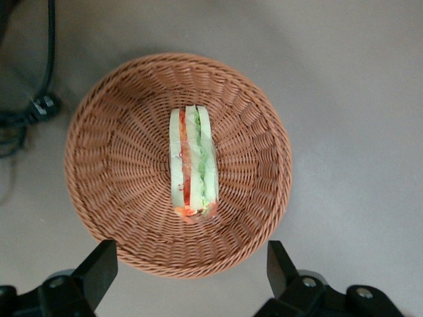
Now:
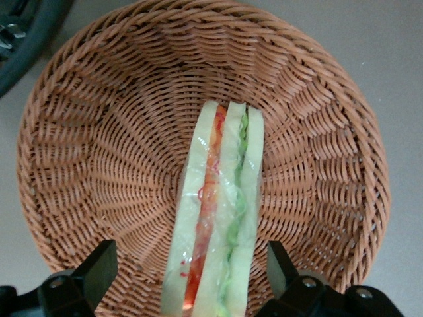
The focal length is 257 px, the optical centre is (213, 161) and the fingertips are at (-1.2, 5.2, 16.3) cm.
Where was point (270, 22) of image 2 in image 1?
[193, 58]
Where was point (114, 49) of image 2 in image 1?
[112, 94]
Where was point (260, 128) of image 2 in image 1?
[206, 115]
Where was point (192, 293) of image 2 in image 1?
[187, 198]
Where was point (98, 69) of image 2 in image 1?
[104, 108]
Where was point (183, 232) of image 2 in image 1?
[176, 173]
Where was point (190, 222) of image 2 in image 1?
[178, 168]
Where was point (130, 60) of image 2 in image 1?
[121, 99]
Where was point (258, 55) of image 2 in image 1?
[193, 76]
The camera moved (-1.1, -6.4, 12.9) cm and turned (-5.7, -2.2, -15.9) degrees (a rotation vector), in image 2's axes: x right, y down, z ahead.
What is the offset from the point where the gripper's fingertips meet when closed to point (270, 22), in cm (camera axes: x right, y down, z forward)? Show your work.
Match in image 1: (193, 58)
Lens distortion: small
Without the rotation = (193, 58) rotated by (5.7, 2.2, 15.9) degrees = (236, 27)
Disparity in x = 236 - 270 = -34 px
Pixels from centre = 236 - 213 = 23 px
Depth = (focal length * move right - pixels from centre * move ahead) / disparity = (257 * (-1.1) - 23 * 12.9) / (-34) = (-282.7 - 296.7) / (-34) = -579.4 / (-34) = 17.0 cm
Right of the camera ~ 3.8 cm
Down from the camera ~ -9.3 cm
From the fingertips = (right, down, depth) - fingertips = (3.8, -9.3, 17.0) - (-1.2, 5.2, 16.3) = (5.0, -14.5, 0.7) cm
If I closed now, would that point be between the fingertips? no
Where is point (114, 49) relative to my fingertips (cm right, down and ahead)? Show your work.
Match in image 1: (112, 94)
Lens distortion: small
Without the rotation = (112, 94) rotated by (5.7, 2.2, 15.9) degrees = (146, 43)
Disparity in x = 146 - 114 = 32 px
Pixels from centre = 146 - 213 = -67 px
Depth = (focal length * move right - pixels from centre * move ahead) / disparity = (257 * (-1.1) - (-67) * 12.9) / 32 = (-282.7 - (-864.3)) / 32 = 581.6 / 32 = 18.2 cm
Right of the camera ~ -7.0 cm
Down from the camera ~ -8.1 cm
From the fingertips = (right, down, depth) - fingertips = (-7.0, -8.1, 18.2) - (-1.2, 5.2, 16.3) = (-5.8, -13.3, 1.9) cm
If I closed now, would that point be between the fingertips? no
